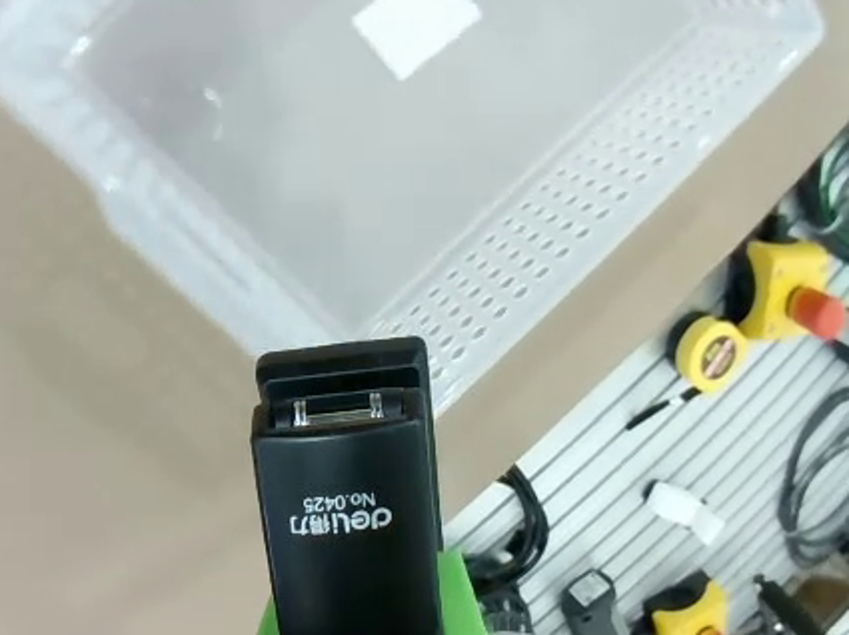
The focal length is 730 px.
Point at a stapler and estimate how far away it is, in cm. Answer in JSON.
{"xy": [348, 608], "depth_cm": 11.2}
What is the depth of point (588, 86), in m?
0.315
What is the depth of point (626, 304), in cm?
37.6
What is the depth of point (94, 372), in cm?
32.7
